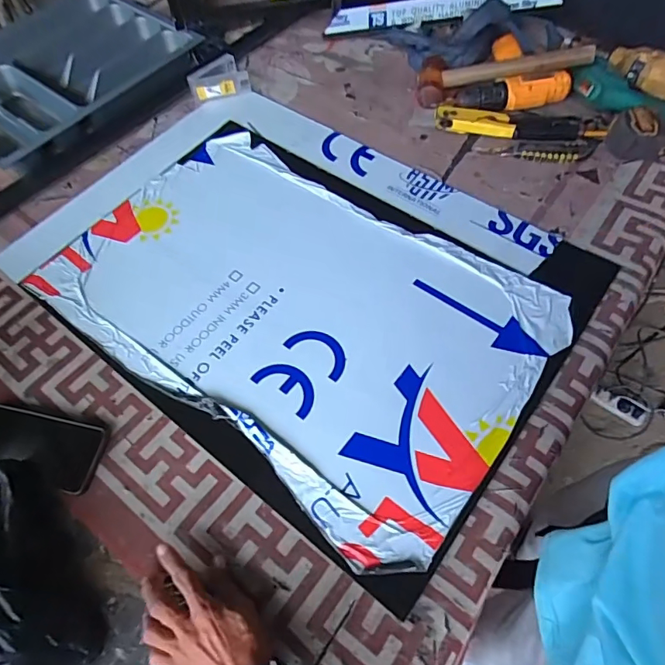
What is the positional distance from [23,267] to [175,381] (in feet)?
1.11

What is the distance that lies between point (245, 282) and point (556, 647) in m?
0.55

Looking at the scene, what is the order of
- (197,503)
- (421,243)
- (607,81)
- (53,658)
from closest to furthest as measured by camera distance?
(53,658)
(197,503)
(421,243)
(607,81)

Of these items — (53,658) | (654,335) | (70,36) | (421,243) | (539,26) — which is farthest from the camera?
(654,335)

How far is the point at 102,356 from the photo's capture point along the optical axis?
2.078 ft

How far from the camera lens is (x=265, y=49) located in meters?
0.96

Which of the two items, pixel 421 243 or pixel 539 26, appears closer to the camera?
pixel 421 243

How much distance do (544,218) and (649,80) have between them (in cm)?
32.1

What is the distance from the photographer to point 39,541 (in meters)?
0.50

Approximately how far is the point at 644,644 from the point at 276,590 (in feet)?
1.06

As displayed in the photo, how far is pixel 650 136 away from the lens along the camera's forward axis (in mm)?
726

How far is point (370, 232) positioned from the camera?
2.333ft

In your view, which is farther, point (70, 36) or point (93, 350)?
point (70, 36)

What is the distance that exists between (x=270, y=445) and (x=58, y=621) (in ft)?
0.86

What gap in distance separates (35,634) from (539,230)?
77.1cm

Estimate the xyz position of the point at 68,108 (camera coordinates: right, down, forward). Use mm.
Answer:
(-471, -399, 845)

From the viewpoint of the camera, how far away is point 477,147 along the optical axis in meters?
0.80

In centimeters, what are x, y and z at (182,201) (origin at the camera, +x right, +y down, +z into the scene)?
(-24.3, -21.2, 76.8)

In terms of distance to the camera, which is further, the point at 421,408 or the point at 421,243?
the point at 421,243

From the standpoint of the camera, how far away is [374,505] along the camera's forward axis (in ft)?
1.72

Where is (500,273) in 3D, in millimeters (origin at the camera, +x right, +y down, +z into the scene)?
(235, -82, 664)

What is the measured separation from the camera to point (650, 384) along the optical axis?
52.84 inches

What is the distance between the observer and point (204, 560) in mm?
509
